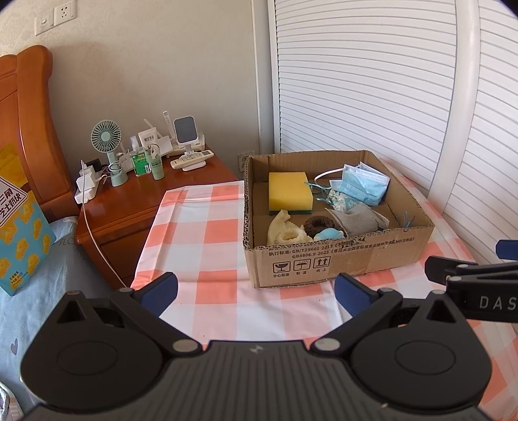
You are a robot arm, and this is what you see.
Does the width of the yellow sponge exceed 4 cm? True or false?
true
From this vantage point, how far off is the mint fan, in centimetres? Round it. Reply in plain English.
The mint fan sits about 60 cm away.
Checking: how far is the yellow sponge from my camera right now, in centimetres? Round it. Reply in plain English.
38 cm, roughly.
